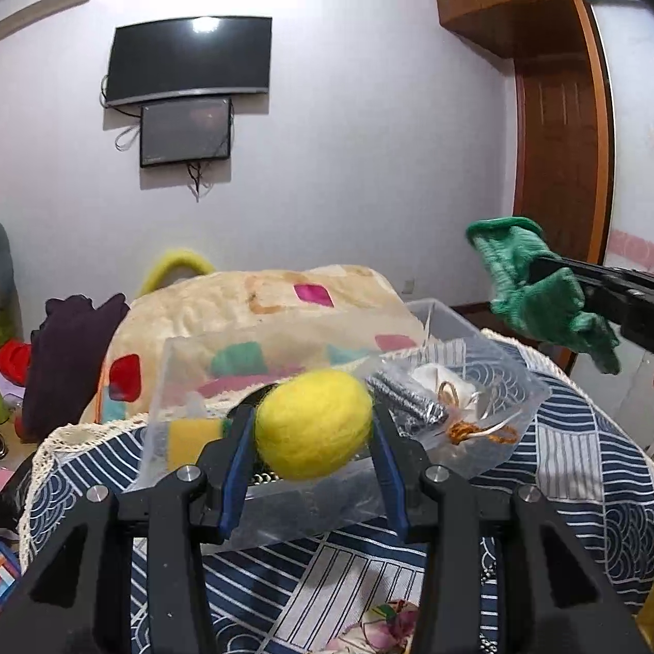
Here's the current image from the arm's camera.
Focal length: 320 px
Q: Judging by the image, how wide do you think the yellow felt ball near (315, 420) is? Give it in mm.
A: Somewhere near 45 millimeters.
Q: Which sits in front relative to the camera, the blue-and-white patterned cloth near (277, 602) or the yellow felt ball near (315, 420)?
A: The yellow felt ball is closer.
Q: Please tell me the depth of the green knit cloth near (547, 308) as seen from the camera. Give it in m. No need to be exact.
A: Estimated at 0.12 meters.
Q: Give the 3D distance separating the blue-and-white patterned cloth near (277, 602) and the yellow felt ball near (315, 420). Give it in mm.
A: Best guess: 131 millimeters.
